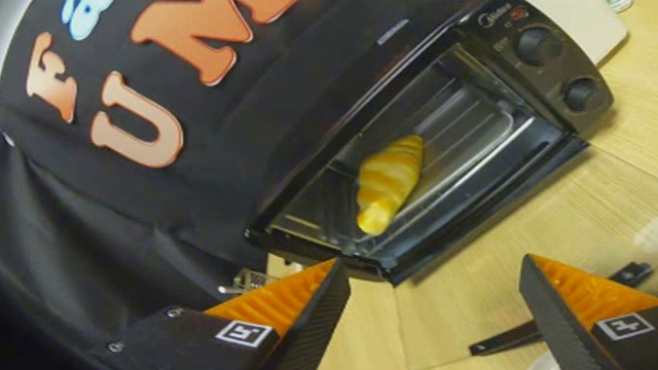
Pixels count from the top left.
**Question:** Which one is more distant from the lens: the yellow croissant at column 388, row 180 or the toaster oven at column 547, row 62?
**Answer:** the yellow croissant

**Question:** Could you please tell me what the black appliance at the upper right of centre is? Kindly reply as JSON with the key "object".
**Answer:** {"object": "toaster oven"}

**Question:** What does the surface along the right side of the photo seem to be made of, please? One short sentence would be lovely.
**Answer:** It seems to be made of light-coloured wood.

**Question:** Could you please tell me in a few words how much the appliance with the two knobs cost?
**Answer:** Sorry, the photo can't show that.

